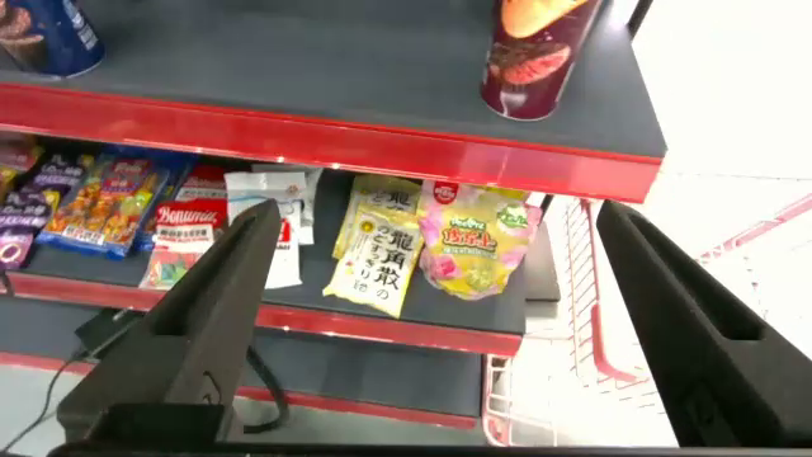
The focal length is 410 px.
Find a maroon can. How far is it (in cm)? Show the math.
Location: (533, 56)
Opposite edges: (491, 47), (573, 63)
Size in the image = √((573 − 491)² + (63 − 47)²) = 84 px
Real size ≈ 5.9 cm
Depth = focal length × real size / size in the image = 410 × 5.9 / 84 = 28.8 cm
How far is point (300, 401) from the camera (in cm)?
99.8
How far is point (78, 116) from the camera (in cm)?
34.7
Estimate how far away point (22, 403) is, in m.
1.01
